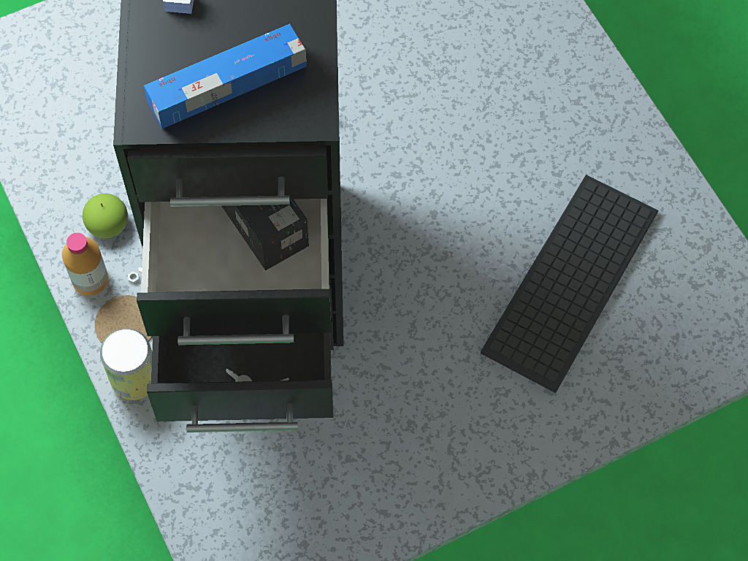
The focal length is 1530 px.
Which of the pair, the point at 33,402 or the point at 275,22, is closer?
the point at 275,22

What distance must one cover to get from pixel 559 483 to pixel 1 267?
4.446 feet

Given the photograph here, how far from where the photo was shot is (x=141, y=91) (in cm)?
182.5

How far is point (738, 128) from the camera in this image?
324.4 centimetres

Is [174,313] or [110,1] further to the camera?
[110,1]

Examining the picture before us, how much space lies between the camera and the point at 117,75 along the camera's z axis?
183.4cm

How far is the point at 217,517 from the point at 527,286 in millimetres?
594

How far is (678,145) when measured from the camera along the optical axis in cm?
251.4

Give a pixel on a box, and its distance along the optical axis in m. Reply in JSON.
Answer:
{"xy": [226, 76], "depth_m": 1.791}

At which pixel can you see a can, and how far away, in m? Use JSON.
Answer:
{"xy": [127, 362], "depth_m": 2.221}

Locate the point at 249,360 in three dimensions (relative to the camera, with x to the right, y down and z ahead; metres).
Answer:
(-0.168, 0.108, 2.067)

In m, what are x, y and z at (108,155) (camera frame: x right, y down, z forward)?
(-0.433, -0.204, 2.496)

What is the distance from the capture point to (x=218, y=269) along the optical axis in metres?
1.991

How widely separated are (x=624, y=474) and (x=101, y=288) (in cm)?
110.2

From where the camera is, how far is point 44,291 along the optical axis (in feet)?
10.058

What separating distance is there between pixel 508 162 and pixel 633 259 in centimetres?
26.0

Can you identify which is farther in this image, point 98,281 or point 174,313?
point 98,281

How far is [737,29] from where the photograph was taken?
11.001 feet

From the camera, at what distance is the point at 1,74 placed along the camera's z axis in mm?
2561
